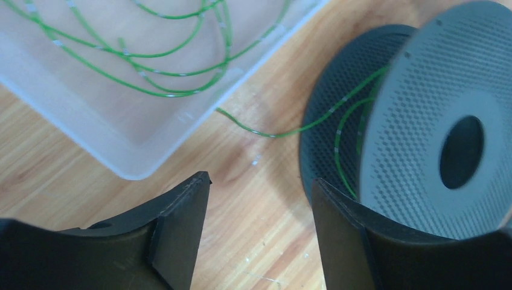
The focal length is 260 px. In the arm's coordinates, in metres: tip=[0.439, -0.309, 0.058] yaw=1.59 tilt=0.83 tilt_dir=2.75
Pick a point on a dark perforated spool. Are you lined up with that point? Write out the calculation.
Dark perforated spool: pixel (368, 52)
Going straight down, the gripper lands at: (237, 166)
Gap right in the picture ≈ 0.109 m
Gap up in the picture ≈ 0.088 m
Picture right, in the arm's axes = (cos(yaw), sin(yaw)) = (cos(1.59), sin(1.59)) = (-0.019, 1.000)
Picture up, in the arm's axes = (-sin(yaw), cos(yaw)) = (-1.000, -0.019)
Move = gap right · picture right + gap up · picture up = 0.109 · (-0.019, 1.000) + 0.088 · (-1.000, -0.019) = (-0.090, 0.107) m
Goal = tip + move = (0.439, -0.309) + (-0.090, 0.107) = (0.349, -0.202) m
Length of the move = √((-0.090)² + 0.107²) = 0.140 m
Lined up (within 0.02 m)? 0.140 ≥ 0.02, so no
